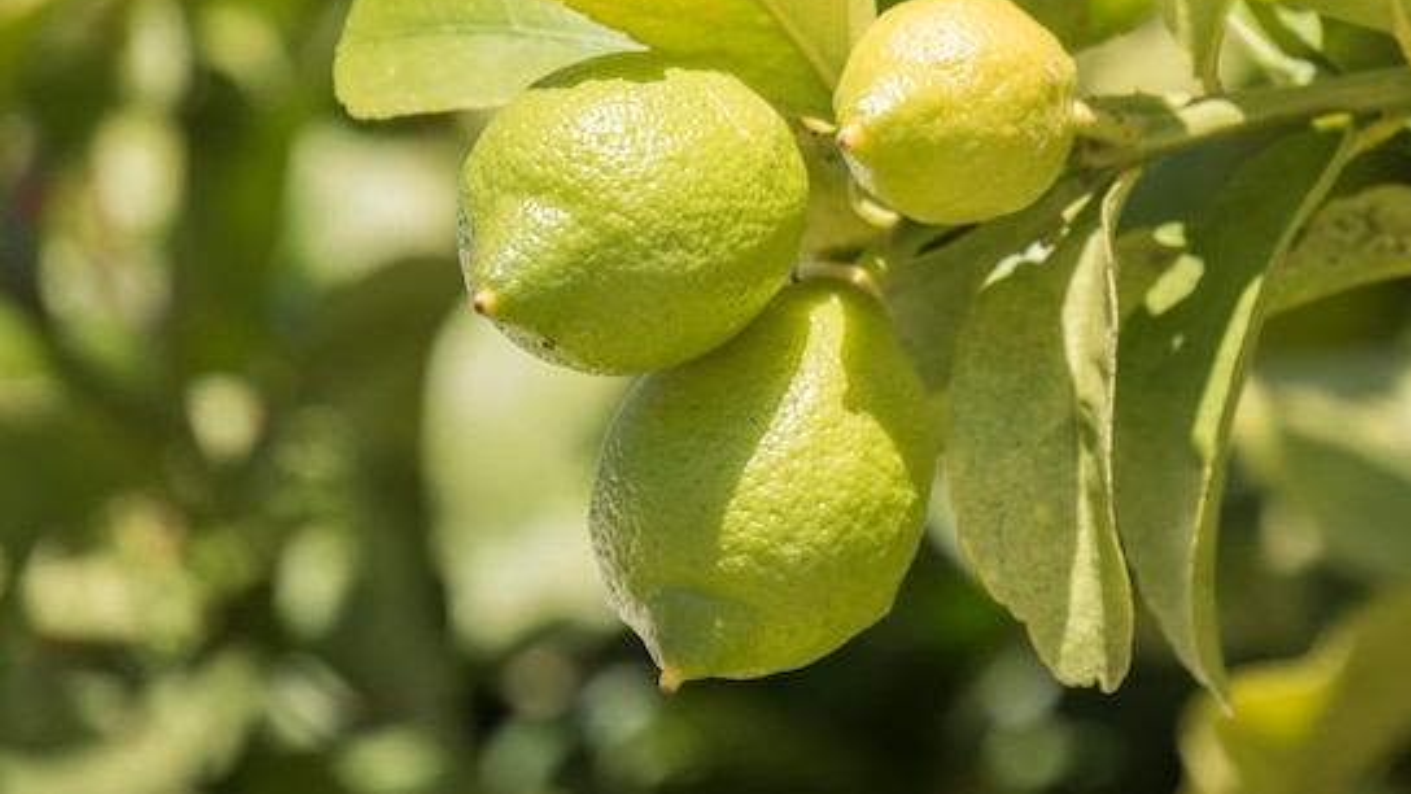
How wide is the green lemon at (769, 489) from the gripper's point of view? Answer in millimetres.
54

Please estimate the real-world length of the lemon cluster at (724, 320), taking its longest visible dimension. Answer in millimetres.
116

Please tell me the depth of the lemon cluster at (724, 320) as seen from the camera. Answer in millimetres.
604

